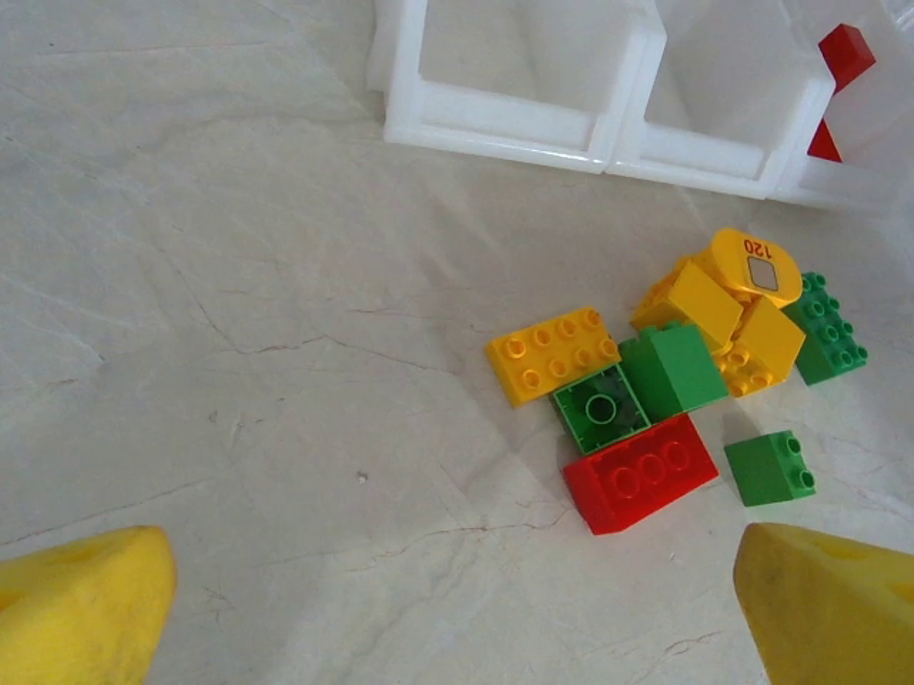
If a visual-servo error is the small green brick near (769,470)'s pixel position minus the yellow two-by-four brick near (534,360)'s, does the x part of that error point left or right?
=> right
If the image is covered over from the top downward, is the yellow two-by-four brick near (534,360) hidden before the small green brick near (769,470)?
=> yes
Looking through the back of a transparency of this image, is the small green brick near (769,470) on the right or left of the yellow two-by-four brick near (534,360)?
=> left
